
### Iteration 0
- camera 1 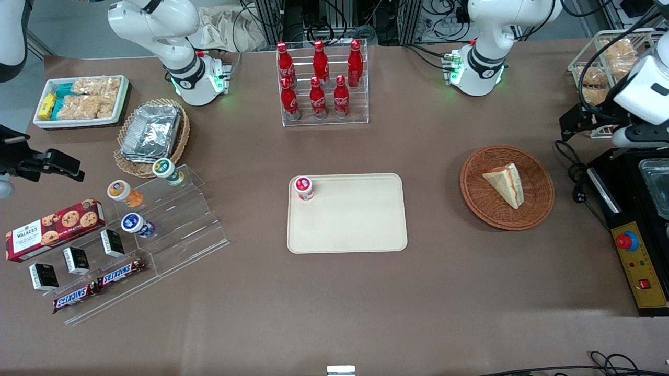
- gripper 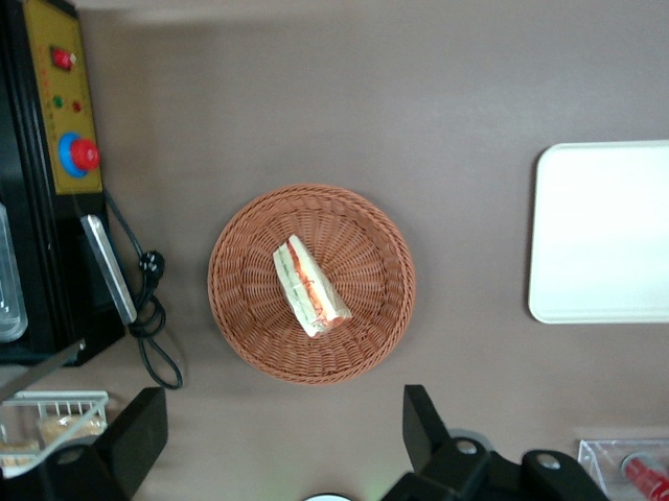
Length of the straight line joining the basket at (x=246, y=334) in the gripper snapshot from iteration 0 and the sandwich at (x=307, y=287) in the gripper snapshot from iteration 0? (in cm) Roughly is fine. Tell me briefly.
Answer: Looks like 15 cm.

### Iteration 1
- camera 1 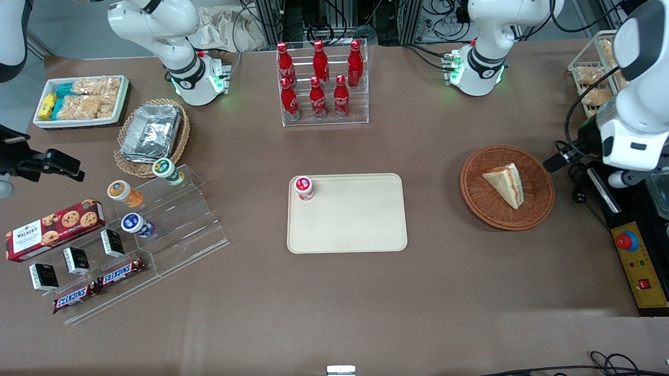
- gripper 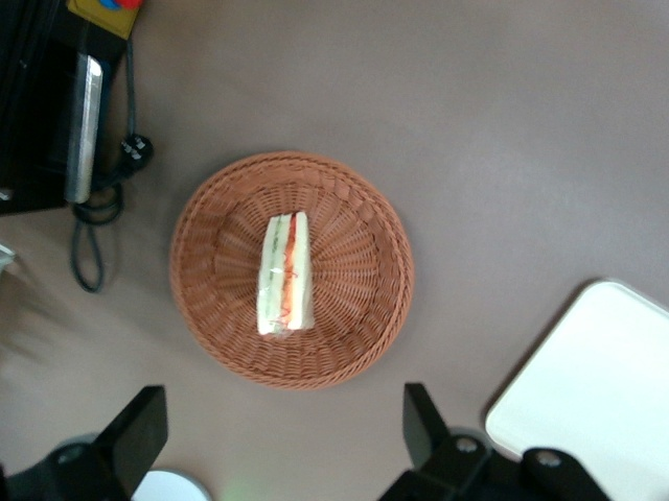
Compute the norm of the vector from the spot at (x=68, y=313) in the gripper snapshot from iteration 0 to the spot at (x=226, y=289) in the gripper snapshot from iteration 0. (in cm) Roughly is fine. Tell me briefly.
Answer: About 20 cm.
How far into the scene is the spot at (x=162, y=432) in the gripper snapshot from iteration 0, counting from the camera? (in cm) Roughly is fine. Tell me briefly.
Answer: Around 14 cm.
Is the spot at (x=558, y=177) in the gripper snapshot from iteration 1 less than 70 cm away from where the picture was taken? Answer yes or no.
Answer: Yes
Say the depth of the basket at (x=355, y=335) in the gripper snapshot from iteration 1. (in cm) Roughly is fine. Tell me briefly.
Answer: About 53 cm.
